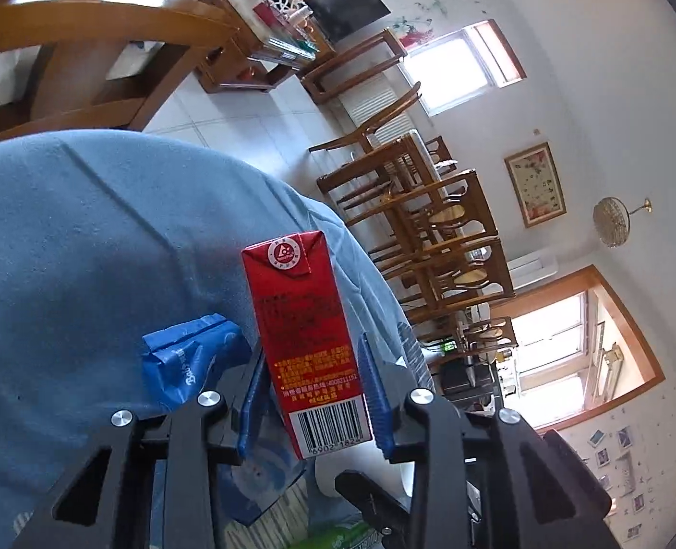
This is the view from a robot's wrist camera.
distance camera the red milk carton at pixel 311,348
10 cm.
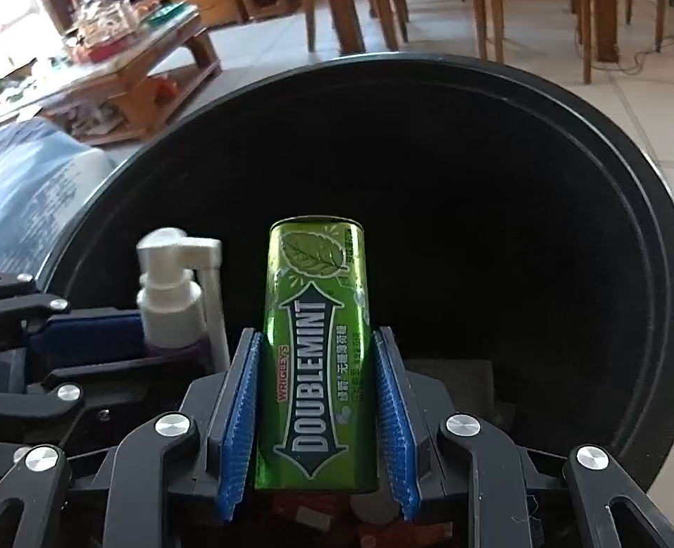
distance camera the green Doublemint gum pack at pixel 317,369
12 cm.
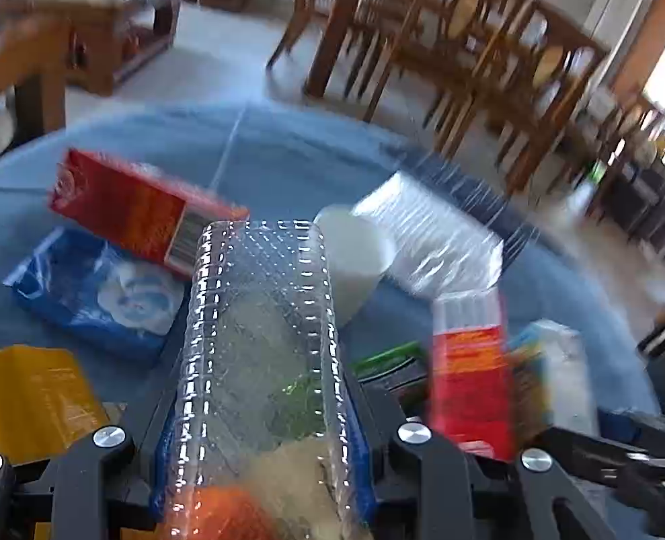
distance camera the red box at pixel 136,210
17 cm.
